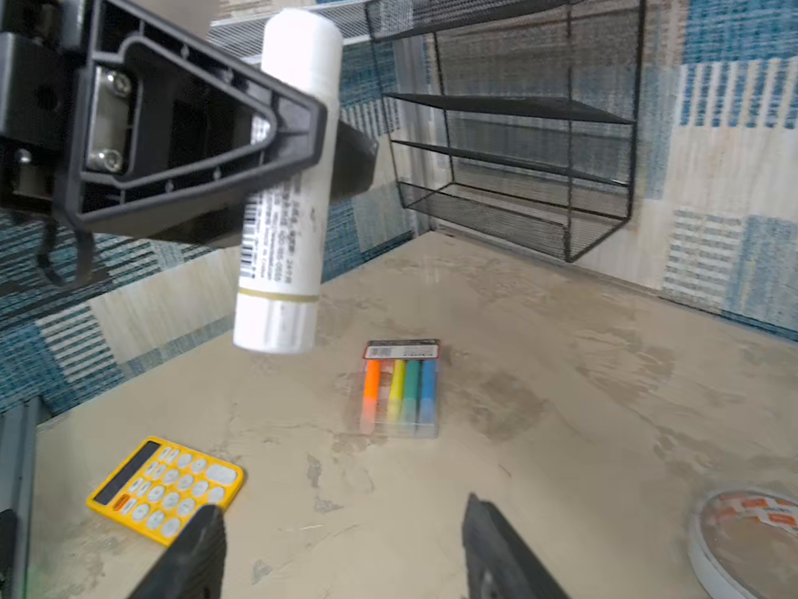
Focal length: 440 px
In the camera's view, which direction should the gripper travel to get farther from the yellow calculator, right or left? Right
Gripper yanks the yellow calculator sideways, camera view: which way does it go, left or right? Right
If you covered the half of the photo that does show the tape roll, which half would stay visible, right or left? Left
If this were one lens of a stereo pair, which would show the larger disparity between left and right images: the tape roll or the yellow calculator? The tape roll
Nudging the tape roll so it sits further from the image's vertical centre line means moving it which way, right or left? Right
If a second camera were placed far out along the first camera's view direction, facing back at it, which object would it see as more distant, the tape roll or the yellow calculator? The tape roll
